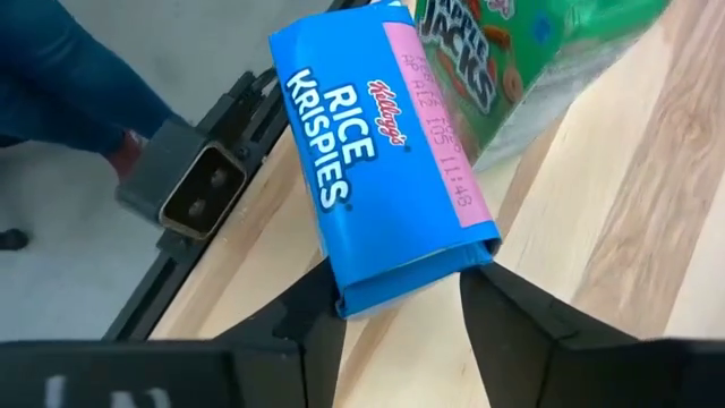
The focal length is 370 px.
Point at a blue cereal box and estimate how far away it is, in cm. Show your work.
Pixel: (380, 147)
Edge pixels: (305, 175), (447, 120)
Size in pixels = sqrt((447 - 305)^2 + (175 - 120)^2) = 152 px
Real size: about 3.7 cm
Depth = focal length * real size / size in pixels = 370 * 3.7 / 152 = 9.0 cm
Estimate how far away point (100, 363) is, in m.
0.033
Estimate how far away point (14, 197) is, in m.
1.122
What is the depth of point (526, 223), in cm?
20.1
